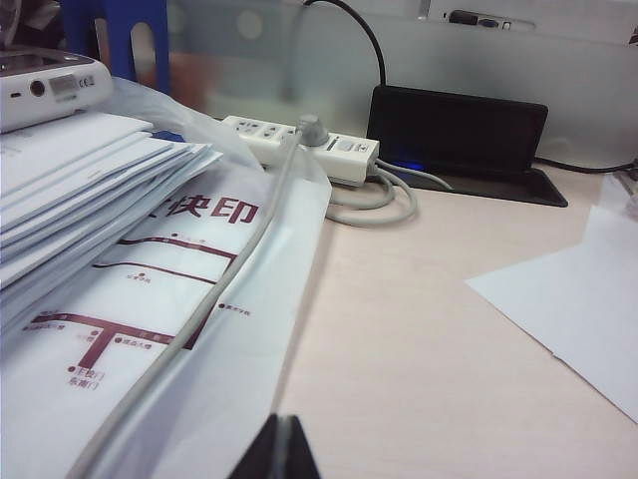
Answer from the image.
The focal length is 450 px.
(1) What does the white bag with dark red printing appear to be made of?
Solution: It appears to be made of thin plastic.
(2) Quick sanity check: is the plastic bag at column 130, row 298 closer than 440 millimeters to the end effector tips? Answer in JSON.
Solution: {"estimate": true}
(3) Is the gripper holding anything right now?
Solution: No, the gripper doesn't appear to be holding anything.
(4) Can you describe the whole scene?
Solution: A pale desk has a stack of white papers and a printed white plastic bag on the left, with a grey cable running over the bag to a white power strip. A black device stands towards the back in front of a frosted partition, and a sheet of white paper lies on the right. The dark tip of the gripper shows at the bottom edge.
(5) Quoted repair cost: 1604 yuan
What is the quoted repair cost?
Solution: The quoted repair cost is 1604 yuan.
